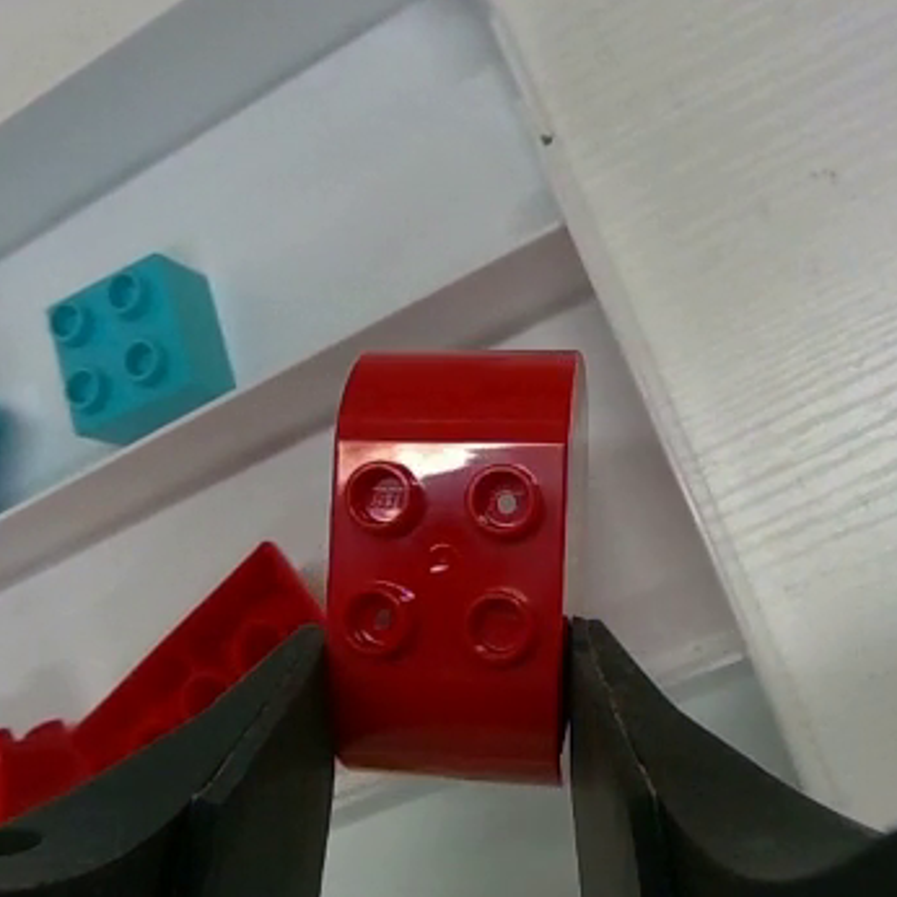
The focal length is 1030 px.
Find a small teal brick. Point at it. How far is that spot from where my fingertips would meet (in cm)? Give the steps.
Where the fingertips would meet: pixel (454, 645), depth ≈ 14.9 cm
Small teal brick: pixel (136, 338), depth ≈ 21.7 cm
Forward = object depth - fingertip depth = 21.7 - 14.9 = 6.8 cm
Right of the fingertips ≈ -7.0 cm
Down from the fingertips ≈ -5.6 cm
Straight-line distance = √(forward² + right² + down²) = √(6.8² + (-7.0)² + (-5.6)²) = 11.3 cm
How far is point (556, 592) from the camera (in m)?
0.130
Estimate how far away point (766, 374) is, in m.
0.197
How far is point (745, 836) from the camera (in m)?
0.073
